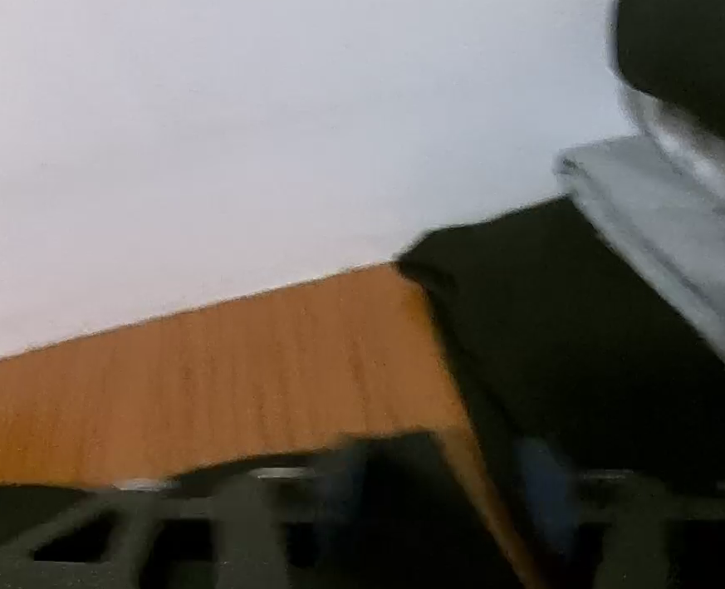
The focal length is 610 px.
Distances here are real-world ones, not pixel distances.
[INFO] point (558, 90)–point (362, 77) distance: 3.2 inches.
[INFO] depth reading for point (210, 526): 3.2 inches.
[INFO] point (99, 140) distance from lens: 8.5 inches.
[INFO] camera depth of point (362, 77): 8.8 inches.
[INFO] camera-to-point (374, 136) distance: 9.3 inches.
